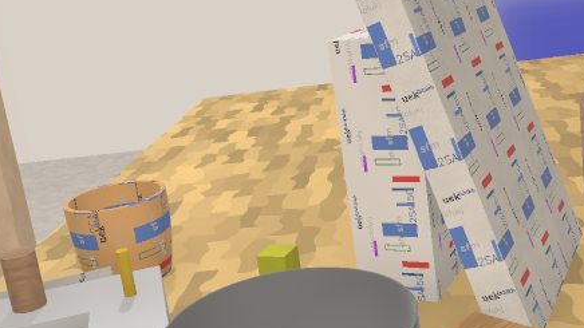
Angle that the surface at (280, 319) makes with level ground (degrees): 69
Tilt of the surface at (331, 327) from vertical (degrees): 29
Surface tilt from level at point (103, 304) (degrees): 0
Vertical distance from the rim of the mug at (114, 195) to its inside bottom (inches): 2.2
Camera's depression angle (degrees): 15
